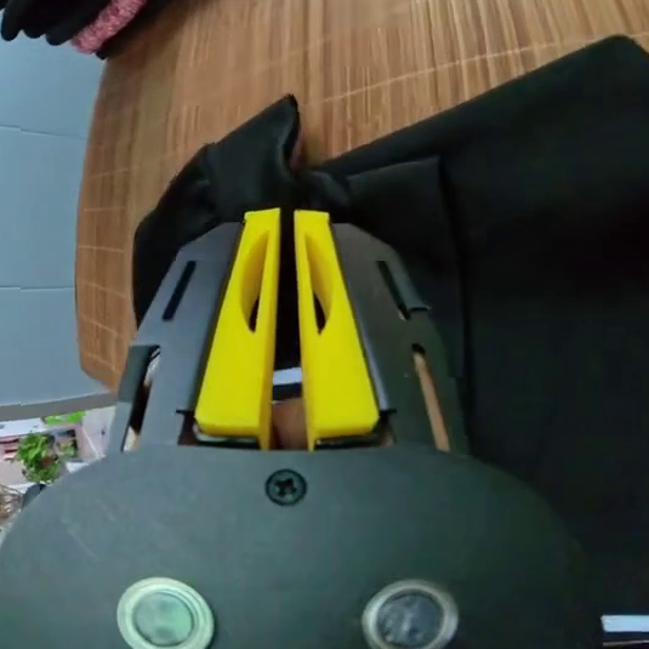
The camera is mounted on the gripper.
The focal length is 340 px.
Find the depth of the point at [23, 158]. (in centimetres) 88.4 centimetres
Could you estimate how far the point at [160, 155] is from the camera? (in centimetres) 41.5 centimetres
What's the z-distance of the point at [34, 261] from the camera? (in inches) 41.3 inches
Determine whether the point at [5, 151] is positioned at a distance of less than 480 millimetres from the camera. no
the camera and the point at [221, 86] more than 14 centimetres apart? yes
